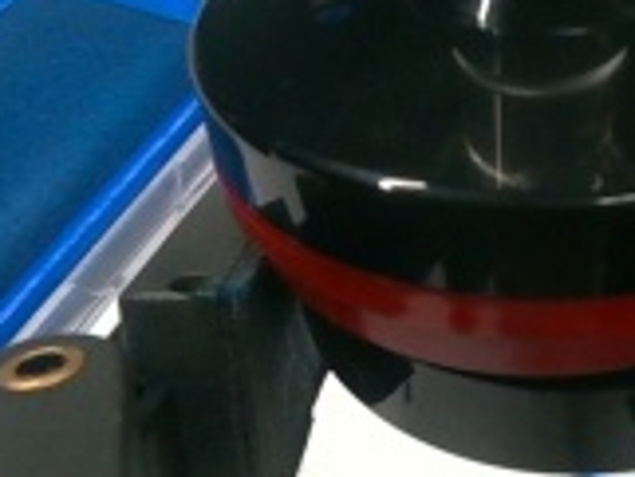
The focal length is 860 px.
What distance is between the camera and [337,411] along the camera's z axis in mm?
169

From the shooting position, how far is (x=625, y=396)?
6.0 centimetres

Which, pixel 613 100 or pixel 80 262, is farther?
pixel 80 262

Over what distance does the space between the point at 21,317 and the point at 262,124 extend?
130 mm

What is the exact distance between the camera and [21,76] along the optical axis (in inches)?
8.98

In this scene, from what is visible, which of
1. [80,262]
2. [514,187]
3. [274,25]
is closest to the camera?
[514,187]

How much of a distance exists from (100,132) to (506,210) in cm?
17.0

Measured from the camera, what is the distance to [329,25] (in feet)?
0.237

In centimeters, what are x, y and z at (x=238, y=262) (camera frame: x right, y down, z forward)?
(-0.6, 0.2, 7.8)

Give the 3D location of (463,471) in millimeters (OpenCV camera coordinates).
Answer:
(27, 43, 155)

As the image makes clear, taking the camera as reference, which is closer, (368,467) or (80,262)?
(368,467)

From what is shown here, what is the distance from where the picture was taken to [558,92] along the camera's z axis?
5.8 cm

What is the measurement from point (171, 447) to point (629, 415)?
38mm

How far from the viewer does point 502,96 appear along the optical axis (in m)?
0.059

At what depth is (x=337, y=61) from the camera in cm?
6.9

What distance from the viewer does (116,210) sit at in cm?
19.5

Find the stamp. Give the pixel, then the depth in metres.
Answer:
[542, 163], 0.054 metres
